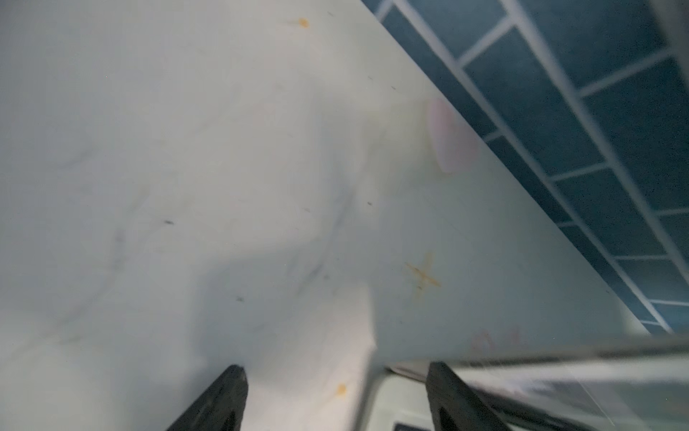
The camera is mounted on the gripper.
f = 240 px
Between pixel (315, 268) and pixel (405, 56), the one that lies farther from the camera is pixel (405, 56).
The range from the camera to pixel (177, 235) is 9.3 cm.
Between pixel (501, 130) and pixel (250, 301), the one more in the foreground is pixel (250, 301).
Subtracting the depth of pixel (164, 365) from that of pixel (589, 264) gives 17.0 cm.
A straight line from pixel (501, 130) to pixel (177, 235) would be 22.6 cm long.
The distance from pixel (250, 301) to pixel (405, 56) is 17.8 cm.
